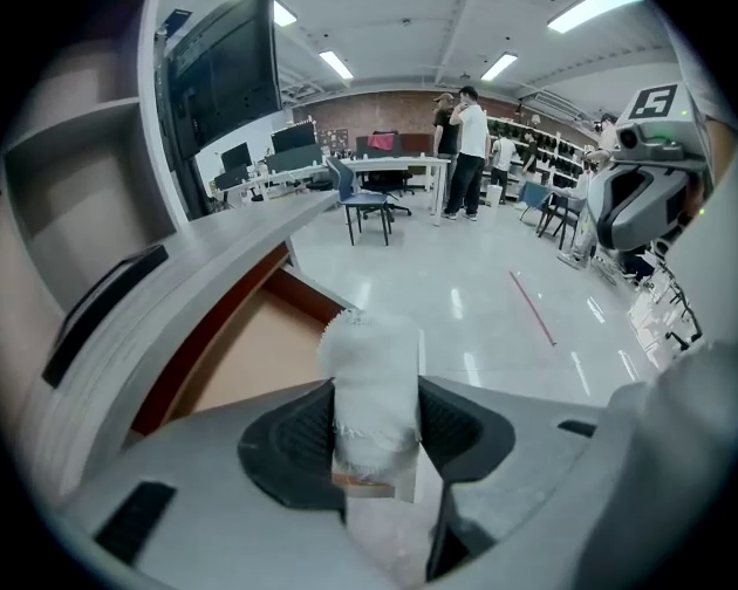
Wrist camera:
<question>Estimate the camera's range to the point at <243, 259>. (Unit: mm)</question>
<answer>81</answer>
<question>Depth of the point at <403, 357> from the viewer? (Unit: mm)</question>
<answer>80</answer>
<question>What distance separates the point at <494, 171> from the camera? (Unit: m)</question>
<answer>2.65</answer>
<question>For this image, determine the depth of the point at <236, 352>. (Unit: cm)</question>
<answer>15</answer>
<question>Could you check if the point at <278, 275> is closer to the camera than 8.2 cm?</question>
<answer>no</answer>
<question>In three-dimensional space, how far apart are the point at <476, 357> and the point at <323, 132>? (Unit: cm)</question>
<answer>250</answer>
